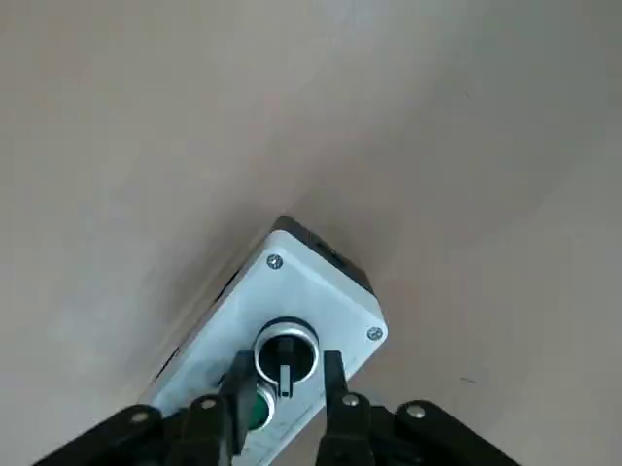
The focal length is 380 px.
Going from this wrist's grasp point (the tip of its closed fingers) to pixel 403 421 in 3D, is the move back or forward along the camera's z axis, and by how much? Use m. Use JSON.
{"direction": "back", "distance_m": 0.057}

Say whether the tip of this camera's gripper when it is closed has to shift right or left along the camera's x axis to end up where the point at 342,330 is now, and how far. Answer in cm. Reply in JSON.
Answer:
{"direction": "right", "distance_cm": 2.2}

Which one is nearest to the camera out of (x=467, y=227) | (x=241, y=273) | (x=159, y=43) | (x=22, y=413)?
(x=241, y=273)

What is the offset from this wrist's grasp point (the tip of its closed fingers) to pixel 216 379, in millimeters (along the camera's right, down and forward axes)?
(-37, 14, 22)

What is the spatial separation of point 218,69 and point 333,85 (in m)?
0.064

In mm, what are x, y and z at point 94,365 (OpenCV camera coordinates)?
(-148, 89, 254)

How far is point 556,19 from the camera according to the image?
0.199 meters

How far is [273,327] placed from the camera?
0.163m

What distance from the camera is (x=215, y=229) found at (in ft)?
0.751

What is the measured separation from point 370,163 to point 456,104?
0.188 feet

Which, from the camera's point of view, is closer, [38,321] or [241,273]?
[241,273]

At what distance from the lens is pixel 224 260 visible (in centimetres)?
23.4

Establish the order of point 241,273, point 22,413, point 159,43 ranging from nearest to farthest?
point 241,273, point 159,43, point 22,413

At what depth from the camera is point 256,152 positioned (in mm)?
217

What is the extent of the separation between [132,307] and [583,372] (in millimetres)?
305

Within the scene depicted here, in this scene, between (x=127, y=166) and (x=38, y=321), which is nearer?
(x=127, y=166)

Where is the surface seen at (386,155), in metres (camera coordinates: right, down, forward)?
(0.043, -0.046, 0.217)

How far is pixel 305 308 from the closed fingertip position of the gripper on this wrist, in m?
0.026

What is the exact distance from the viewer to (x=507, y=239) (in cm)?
23.0

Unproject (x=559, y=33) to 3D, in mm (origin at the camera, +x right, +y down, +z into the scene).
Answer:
(132, -108, 200)

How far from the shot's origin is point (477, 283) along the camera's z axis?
23.7cm

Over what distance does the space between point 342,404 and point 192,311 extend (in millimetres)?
162

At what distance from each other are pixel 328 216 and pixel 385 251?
0.137 ft

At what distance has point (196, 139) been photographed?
21.5 centimetres

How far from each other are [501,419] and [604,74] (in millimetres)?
229

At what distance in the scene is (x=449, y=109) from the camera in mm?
210
